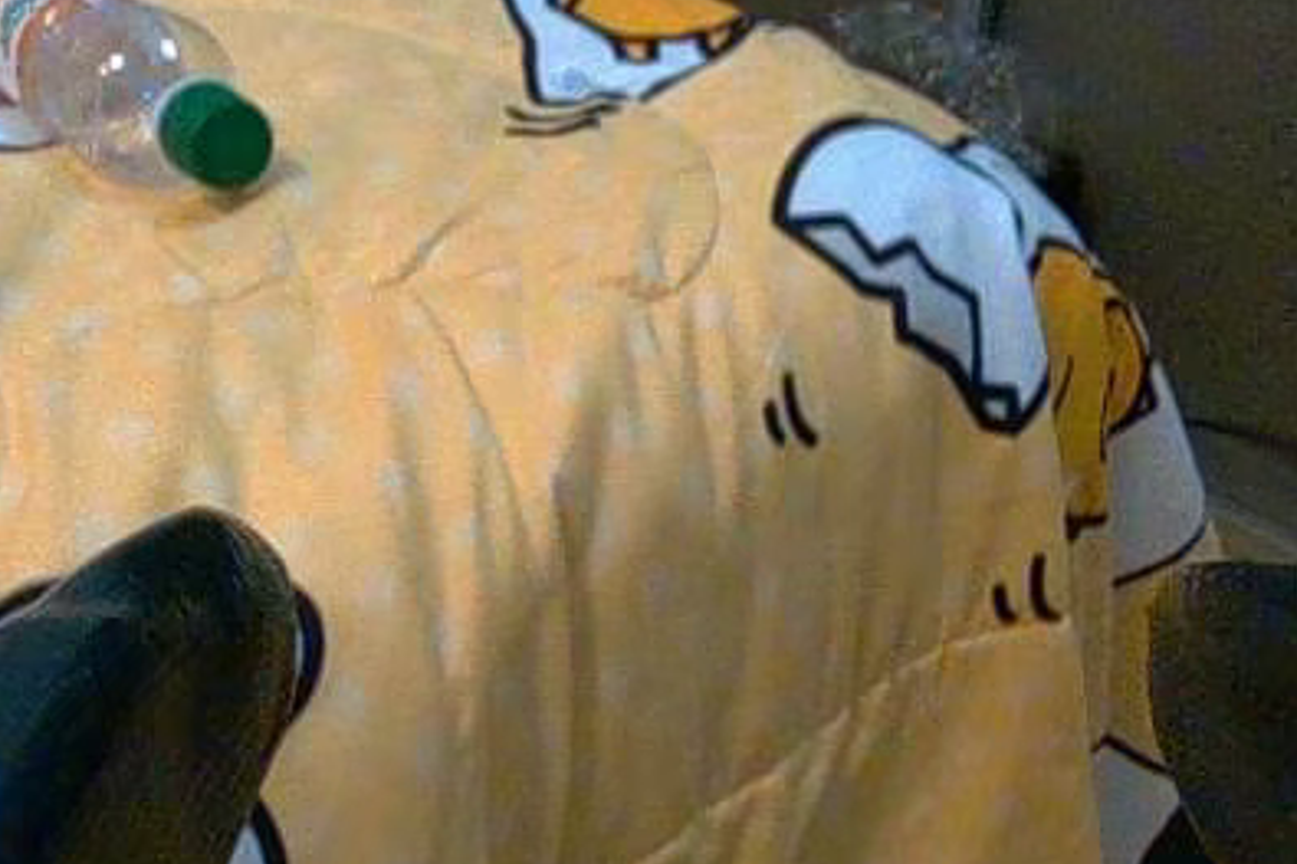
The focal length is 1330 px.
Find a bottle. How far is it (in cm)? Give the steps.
Pixel: (96, 57)
Edges: (59, 142), (142, 0)
Size in pixels = sqrt((142 - 59)**2 + (142 - 0)**2) = 164 px
Actual size ~ 5.3 cm
Distance = focal length * actual size / size in pixels = 1330 * 5.3 / 164 = 43.0 cm
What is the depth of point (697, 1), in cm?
53.8
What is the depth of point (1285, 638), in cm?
8.6
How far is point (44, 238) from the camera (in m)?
0.381
